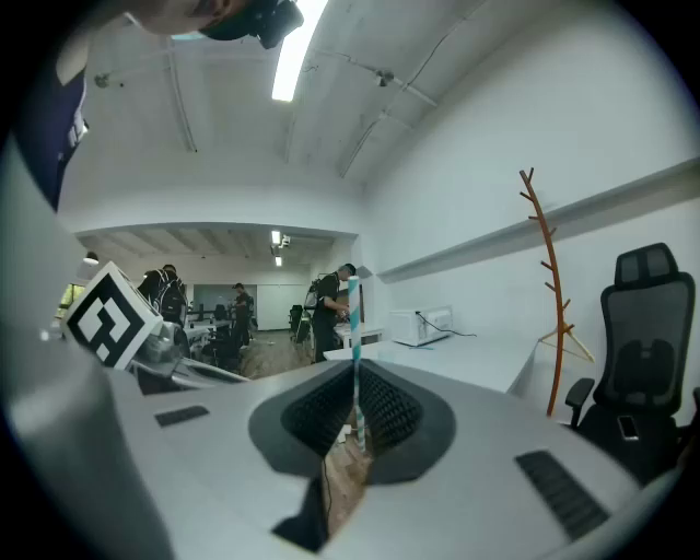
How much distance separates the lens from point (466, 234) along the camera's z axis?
1.116m

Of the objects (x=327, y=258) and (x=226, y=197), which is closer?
(x=226, y=197)

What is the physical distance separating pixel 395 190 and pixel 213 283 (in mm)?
5872

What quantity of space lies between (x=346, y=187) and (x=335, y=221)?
0.707 meters

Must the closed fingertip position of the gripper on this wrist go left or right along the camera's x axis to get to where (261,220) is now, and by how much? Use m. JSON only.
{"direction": "left", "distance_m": 1.179}

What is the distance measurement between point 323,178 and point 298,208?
72.0 centimetres

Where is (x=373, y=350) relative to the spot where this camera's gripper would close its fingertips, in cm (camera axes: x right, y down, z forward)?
(14.3, 43.5, 96.7)

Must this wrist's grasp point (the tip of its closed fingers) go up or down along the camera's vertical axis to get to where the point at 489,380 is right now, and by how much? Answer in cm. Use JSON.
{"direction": "down", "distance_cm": 31.5}

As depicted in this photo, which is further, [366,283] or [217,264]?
[217,264]

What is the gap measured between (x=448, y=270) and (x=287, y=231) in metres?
2.086

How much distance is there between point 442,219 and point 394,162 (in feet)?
4.023

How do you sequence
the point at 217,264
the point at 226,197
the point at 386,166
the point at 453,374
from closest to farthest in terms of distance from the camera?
the point at 453,374 < the point at 226,197 < the point at 386,166 < the point at 217,264

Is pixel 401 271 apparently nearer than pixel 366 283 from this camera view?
Yes

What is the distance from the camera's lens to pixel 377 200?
230.0 centimetres

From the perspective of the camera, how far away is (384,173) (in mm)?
2128

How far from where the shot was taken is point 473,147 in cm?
94.9

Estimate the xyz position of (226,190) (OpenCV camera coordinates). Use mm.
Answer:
(-1720, -1203, 1763)

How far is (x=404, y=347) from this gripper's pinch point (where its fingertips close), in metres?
1.111

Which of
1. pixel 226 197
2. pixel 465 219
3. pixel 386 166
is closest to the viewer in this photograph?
pixel 465 219

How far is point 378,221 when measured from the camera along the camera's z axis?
2272 millimetres

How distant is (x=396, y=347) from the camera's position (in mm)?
1098

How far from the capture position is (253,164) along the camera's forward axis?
76.65 inches

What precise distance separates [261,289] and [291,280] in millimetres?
1038

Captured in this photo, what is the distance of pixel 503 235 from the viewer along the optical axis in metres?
0.947

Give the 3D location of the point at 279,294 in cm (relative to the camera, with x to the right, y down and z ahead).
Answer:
(-249.5, 52.3, 527.1)

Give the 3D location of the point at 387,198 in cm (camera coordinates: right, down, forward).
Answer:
(45.9, -108.8, 207.0)

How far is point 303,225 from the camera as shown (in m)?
2.132
